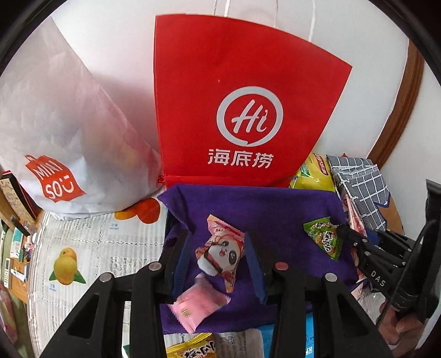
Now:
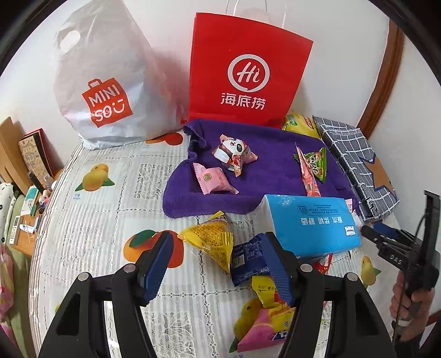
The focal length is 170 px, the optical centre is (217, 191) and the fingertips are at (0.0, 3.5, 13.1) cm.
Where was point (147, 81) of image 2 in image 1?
[89, 153]
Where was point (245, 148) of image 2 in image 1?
[240, 253]
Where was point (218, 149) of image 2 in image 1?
[202, 257]
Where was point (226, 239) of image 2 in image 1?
out of view
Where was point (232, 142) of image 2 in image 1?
[222, 251]
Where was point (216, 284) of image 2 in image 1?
out of view
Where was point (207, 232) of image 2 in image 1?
out of view
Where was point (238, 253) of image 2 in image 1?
out of view
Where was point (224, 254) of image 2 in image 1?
out of view
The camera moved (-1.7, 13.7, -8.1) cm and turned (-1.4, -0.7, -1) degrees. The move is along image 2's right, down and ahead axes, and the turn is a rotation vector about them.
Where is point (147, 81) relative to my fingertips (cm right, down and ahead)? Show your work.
Match in image 1: (89, 153)
Lens distortion: too large to triangulate
Depth by eye ≈ 22.4 cm
Right of the camera ≈ -12.0 cm
Down from the camera ≈ -18.5 cm
Offset = (right, down, depth) - fingertips = (-12.0, -18.5, 22.4) - (0.0, 3.5, 13.1) = (-12.0, -22.0, 9.3) cm
Between the fingers? no
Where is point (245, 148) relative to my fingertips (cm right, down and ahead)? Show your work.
Match in image 1: (240, 253)
Lens distortion: small
Without the rotation = (240, 253) rotated by (1.4, 0.7, 1) degrees = (241, 249)
Shift in y = 249 - 148 = 101 px
Pixels from centre = 249 - 191 = 58 px
Depth = (focal length × move down - pixels from centre × move ahead) / shift = (170 × 13.7 - 58 × (-8.1)) / 101 = (2329 - (-469.8)) / 101 = 2798.8 / 101 = 27.7 cm
Right of the camera ≈ 4.6 cm
Down from the camera ≈ -7.3 cm
Offset = (right, down, depth) - fingertips = (4.6, -7.3, 27.7) - (0.0, 3.5, 13.1) = (4.6, -10.8, 14.6) cm
Between the fingers? no
